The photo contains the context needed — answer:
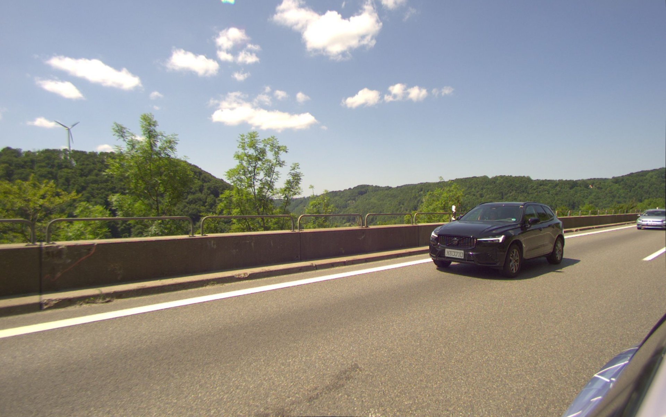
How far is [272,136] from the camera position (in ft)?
50.3

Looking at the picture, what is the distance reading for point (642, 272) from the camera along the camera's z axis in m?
7.81

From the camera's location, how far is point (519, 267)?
24.7ft

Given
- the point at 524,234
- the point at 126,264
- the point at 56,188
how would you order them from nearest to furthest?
1. the point at 126,264
2. the point at 524,234
3. the point at 56,188

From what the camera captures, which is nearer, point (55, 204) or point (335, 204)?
point (55, 204)

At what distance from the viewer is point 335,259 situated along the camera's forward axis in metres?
8.61

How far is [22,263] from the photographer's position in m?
5.27

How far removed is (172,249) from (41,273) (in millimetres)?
1954

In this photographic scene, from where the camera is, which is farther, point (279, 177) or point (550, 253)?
point (279, 177)

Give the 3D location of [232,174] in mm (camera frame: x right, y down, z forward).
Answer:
(-3923, -1166, 14128)

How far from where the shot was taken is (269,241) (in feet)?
26.4

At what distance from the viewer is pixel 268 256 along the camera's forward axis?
26.3 ft

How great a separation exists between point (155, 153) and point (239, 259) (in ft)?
27.2

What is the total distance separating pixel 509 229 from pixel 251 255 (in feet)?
18.5

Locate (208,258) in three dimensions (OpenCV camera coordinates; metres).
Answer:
(-2.48, 1.08, 7.11)

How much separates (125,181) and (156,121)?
2518 mm

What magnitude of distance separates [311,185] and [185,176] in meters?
8.27

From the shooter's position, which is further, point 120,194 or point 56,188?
point 120,194

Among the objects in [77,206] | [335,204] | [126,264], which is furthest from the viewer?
[335,204]

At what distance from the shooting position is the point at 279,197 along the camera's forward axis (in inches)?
640

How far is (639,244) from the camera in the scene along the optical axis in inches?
530

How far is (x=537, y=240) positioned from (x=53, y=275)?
9859 millimetres

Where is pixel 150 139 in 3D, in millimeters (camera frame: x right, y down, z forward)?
(-7099, -2488, 13686)
